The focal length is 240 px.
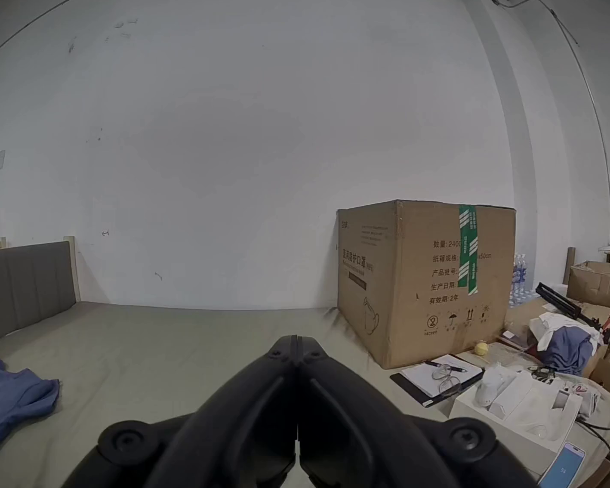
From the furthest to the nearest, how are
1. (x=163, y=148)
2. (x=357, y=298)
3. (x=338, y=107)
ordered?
(x=338, y=107)
(x=163, y=148)
(x=357, y=298)

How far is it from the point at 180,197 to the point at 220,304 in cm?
56.8

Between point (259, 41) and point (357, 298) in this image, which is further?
point (259, 41)

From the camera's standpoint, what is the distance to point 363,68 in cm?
116.3

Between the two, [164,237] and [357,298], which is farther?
[164,237]

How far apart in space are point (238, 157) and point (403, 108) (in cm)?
98.5

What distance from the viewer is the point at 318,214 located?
1.201 metres

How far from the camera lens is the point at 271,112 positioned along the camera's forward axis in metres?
1.122

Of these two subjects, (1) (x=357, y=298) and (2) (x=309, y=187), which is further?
(2) (x=309, y=187)

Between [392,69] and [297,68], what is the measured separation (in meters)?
0.587

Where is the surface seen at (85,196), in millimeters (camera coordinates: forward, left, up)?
(988, 1232, 261)

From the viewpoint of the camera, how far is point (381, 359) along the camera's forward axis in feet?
2.205

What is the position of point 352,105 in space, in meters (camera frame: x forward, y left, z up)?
(1.175, -0.267, 0.749)

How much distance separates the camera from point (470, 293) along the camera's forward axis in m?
0.662

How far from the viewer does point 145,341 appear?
724 millimetres

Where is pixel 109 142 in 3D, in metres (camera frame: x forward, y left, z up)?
(0.987, 1.083, 0.559)

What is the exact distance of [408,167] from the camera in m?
1.246

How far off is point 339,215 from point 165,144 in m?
0.964

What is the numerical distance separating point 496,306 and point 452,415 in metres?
0.485

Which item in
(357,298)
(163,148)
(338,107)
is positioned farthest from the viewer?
(338,107)

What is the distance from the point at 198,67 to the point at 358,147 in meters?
0.997

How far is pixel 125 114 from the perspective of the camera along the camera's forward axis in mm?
988

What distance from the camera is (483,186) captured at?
4.374 ft
